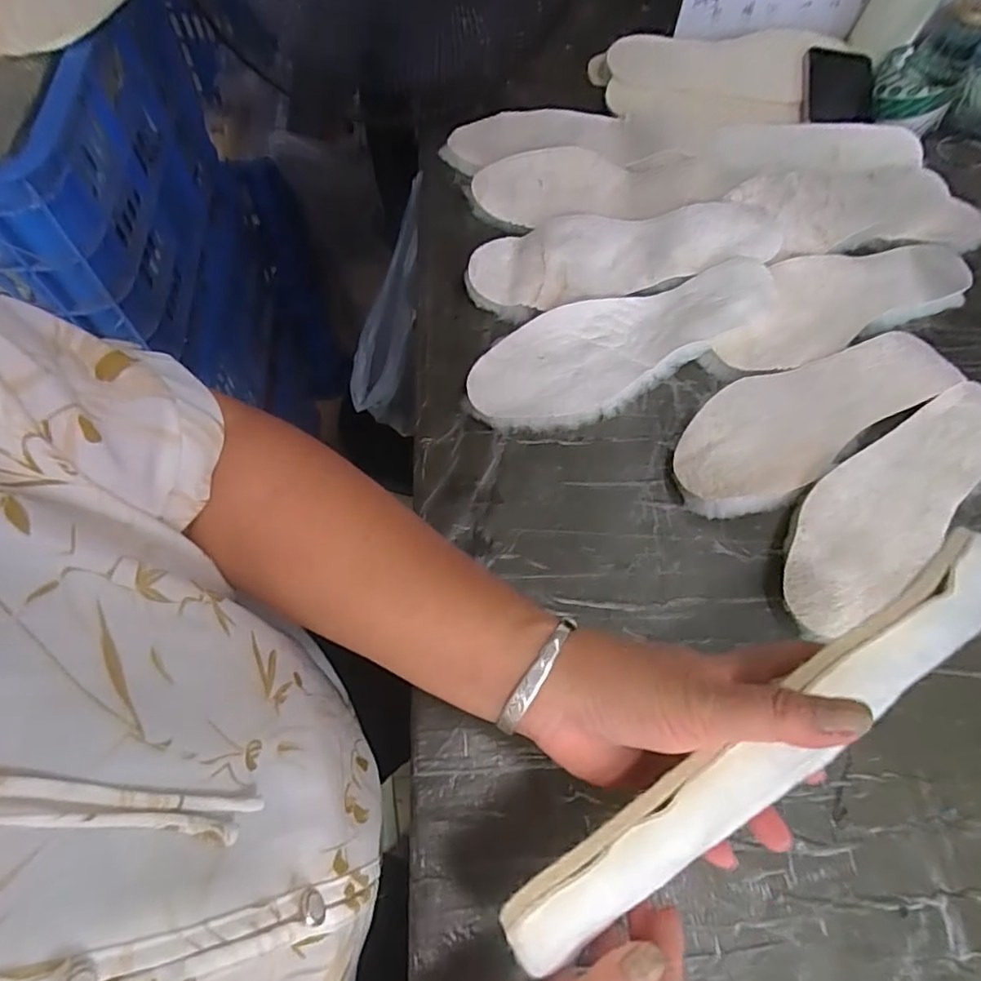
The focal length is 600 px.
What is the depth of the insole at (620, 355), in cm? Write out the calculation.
Endpoints: (466, 387), (770, 303)
Actual size: about 26.5 cm
Size in the image = sqrt((770 - 466)^2 + (387 - 303)^2) = 315 px
Distance = focal length * actual size / size in the image = 600 * 26.5 / 315 = 50.5 cm
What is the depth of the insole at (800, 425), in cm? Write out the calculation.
Endpoints: (685, 506), (925, 342)
Actual size: about 23.3 cm
Size in the image = sqrt((925 - 685)^2 + (506 - 342)^2) = 291 px
Distance = focal length * actual size / size in the image = 600 * 23.3 / 291 = 48.0 cm
